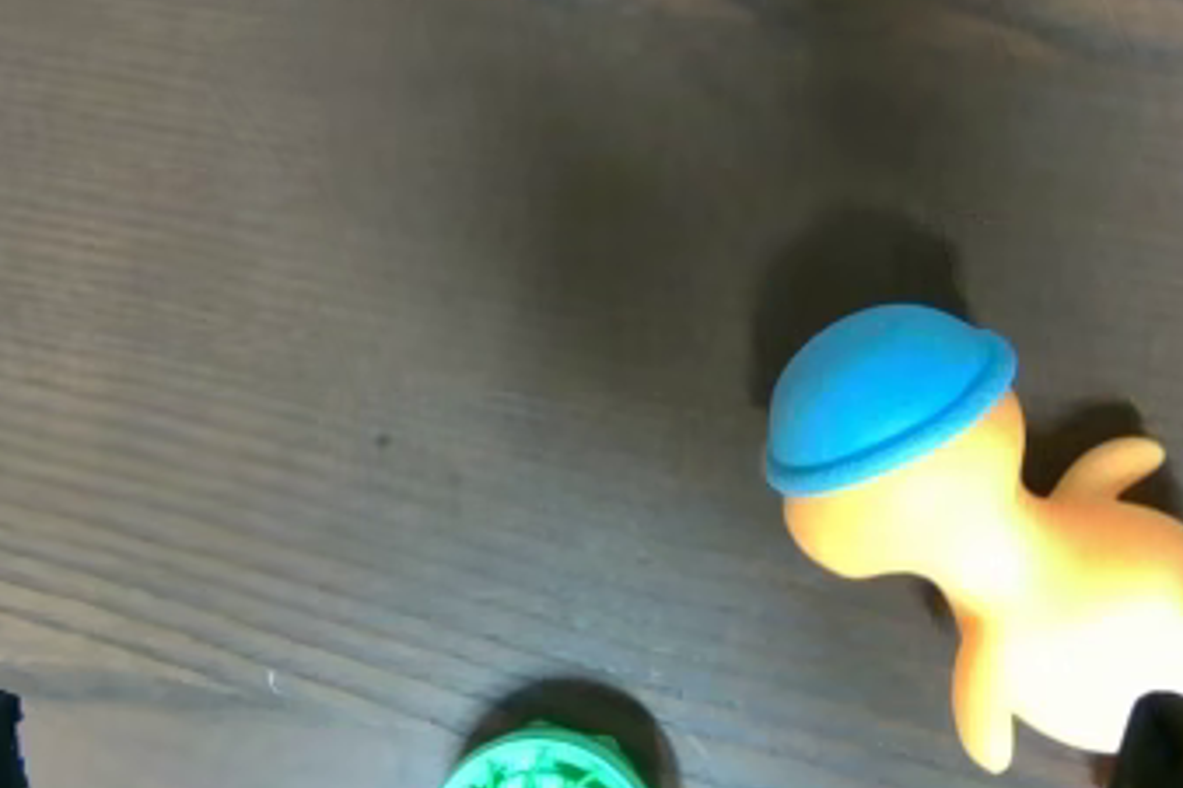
The real-world length of the blue cap comes to approximately 1.9 in.
